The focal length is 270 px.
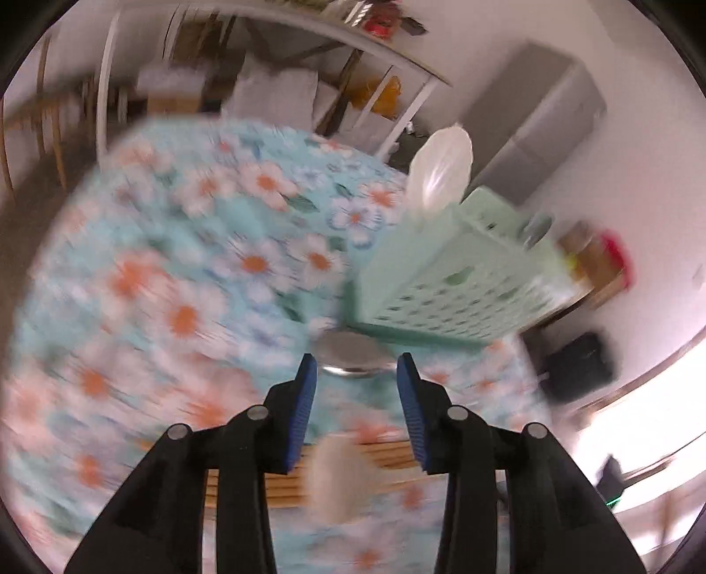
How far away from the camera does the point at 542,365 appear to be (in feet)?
4.232

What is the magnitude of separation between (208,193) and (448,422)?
0.829 feet

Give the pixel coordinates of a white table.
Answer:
(324, 26)

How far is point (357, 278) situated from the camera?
9.38 inches

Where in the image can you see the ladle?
(335,481)

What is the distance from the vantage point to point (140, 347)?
12.5 centimetres

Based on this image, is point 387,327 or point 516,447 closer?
point 516,447

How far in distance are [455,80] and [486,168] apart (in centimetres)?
76.9

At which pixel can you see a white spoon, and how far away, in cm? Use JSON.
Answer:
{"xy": [441, 170], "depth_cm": 15.9}

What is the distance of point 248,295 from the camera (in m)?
0.188

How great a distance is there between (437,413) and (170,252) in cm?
19.9

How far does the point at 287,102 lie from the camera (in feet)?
3.295

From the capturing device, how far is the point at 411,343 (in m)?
0.255

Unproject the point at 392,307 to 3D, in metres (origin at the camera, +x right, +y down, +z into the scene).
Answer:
(0.031, 0.007, 0.210)

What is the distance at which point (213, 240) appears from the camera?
0.631 feet

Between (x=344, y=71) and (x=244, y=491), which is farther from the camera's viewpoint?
(x=344, y=71)

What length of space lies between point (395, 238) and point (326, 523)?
206 mm

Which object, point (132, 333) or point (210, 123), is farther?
point (210, 123)

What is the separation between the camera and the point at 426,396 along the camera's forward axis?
88mm

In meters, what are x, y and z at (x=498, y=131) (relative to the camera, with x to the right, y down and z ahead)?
(1.005, -1.143, 1.413)
